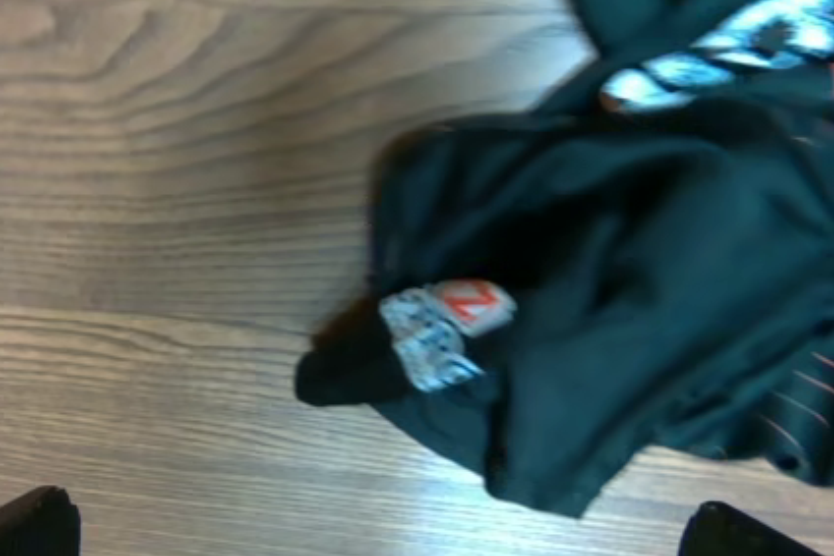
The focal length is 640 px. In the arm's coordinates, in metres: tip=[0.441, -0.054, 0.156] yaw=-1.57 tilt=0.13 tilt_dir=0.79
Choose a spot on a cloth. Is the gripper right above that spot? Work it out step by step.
Cloth: at (742, 244)
Going straight down, the gripper lands at: (418, 260)
Gap right in the picture ≈ 0.101 m
Gap up in the picture ≈ 0.012 m
Picture right, in the arm's axes = (cos(yaw), sin(yaw)) = (cos(-1.57), sin(-1.57)) = (0.001, -1.000)
Picture up, in the arm's axes = (-sin(yaw), cos(yaw)) = (1.000, 0.001)
Move = gap right · picture right + gap up · picture up = 0.101 · (0.001, -1.000) + 0.012 · (1.000, 0.001) = (0.012, -0.101) m
Goal = tip + move = (0.441, -0.054) + (0.012, -0.101) = (0.453, -0.155) m
Distance to move = √(0.012² + (-0.101)²) = 0.102 m
Lined up (within 0.02 m)? 0.102 ≥ 0.02, so no
